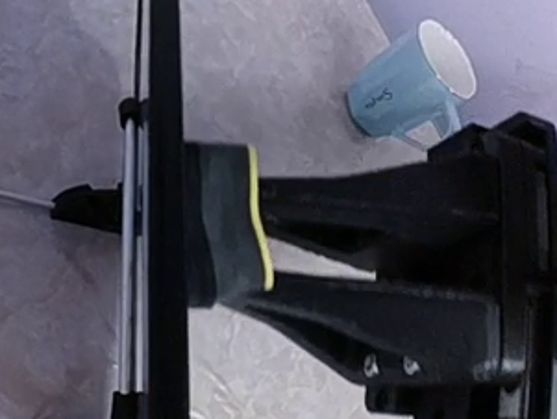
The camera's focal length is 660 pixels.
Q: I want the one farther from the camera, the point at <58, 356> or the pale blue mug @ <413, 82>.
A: The pale blue mug @ <413, 82>
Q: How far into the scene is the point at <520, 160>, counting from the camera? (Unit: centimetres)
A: 18.1 cm
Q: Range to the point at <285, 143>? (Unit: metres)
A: 0.567 m
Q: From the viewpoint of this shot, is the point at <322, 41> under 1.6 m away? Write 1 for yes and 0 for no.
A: 1
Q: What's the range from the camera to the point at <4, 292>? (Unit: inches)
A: 14.1 in
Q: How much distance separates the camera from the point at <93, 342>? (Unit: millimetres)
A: 384 mm
